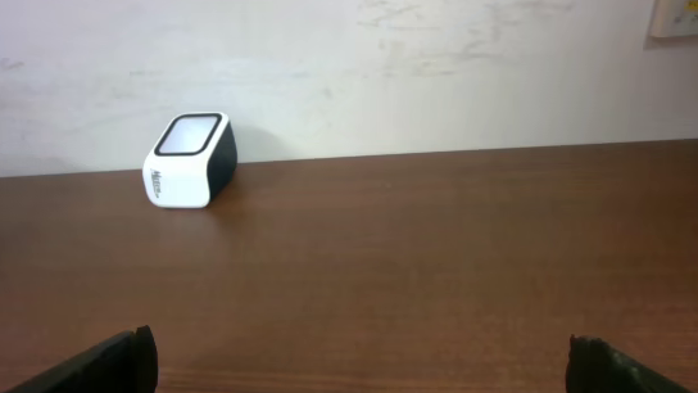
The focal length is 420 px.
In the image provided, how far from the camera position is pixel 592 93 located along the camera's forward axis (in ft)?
1.814

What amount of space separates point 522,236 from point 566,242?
0.131ft

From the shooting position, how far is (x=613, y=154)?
0.555m

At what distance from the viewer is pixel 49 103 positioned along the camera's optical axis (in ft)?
2.043

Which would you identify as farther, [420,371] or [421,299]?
[421,299]

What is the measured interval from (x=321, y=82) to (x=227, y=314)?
345 millimetres

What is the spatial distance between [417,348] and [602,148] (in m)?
0.443

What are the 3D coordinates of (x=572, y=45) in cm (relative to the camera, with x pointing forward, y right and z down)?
(52.6, 28.4, -19.1)

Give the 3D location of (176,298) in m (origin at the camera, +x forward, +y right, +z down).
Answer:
(0.384, -0.160, 0.095)

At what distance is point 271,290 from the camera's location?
1.245 ft

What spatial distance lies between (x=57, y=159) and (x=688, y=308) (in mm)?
827

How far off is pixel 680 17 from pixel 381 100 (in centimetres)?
36.7

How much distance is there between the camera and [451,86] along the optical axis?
0.565m

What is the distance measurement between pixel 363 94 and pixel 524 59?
0.701 ft

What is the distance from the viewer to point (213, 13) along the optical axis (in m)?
0.544

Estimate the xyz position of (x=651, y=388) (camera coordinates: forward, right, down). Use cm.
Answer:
(6.7, 5.0, 3.2)

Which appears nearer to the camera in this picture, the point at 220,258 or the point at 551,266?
the point at 551,266

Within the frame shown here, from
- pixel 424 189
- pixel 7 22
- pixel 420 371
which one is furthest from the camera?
pixel 7 22

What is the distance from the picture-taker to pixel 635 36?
1.686ft

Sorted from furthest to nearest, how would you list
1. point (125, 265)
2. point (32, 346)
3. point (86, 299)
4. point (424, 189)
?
point (424, 189) → point (125, 265) → point (86, 299) → point (32, 346)

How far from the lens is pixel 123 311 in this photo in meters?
0.374

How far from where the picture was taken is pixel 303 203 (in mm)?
521

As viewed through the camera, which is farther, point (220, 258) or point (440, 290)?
point (220, 258)
